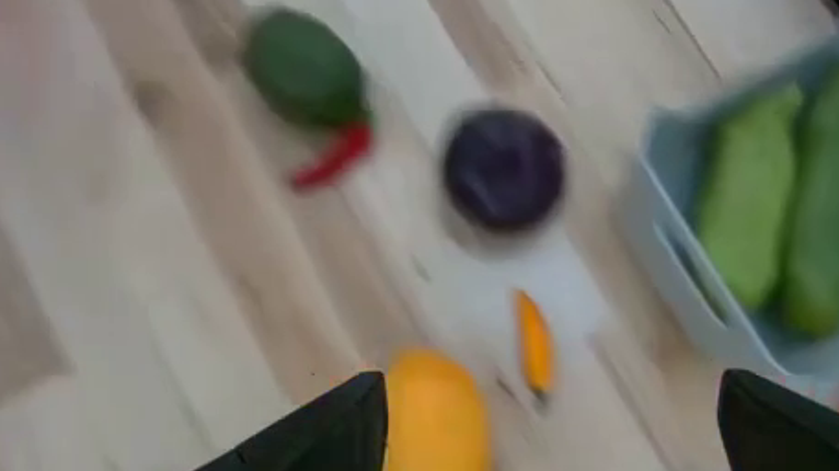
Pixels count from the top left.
With only rightward moves allowed in the camera's view, which of the purple round at pixel (505, 166) or the red chili at pixel (335, 148) should be moved to close the gap between them?
Answer: the red chili
Suppose the green fruit at pixel (302, 65) and the purple round at pixel (505, 166) swapped positions. From the camera's view, which side of the green fruit at pixel (302, 65) would the purple round at pixel (505, 166) sit on, left or right?
Answer: left
If this photo were flipped left-to-right, would the green fruit at pixel (302, 65) be to the right or left of the orange-yellow fruit at pixel (436, 431)?
Answer: right
